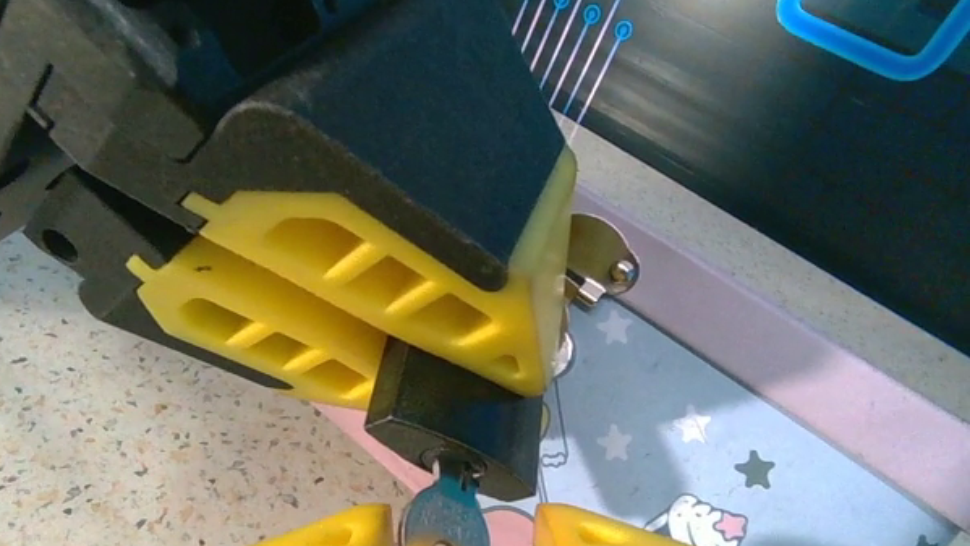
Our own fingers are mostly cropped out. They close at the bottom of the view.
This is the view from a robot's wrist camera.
[INFO] left or right from the jaws to the silvery hasp: right
[INFO] in-plane offset from the gripper's centerline to the small dark blocky padlock: left 0.001 metres / up 0.012 metres
[INFO] Cam-frame TCP up/down to face the silvery hasp: up
[INFO] jaw tips to the small dark blocky padlock forward along the approach axis: 0.013 metres
[INFO] gripper aim correction toward the small silvery key: left 0.003 metres / up 0.000 metres
[INFO] the silvery hasp forward separation from the fingertips along the gripper's axis: 0.053 metres
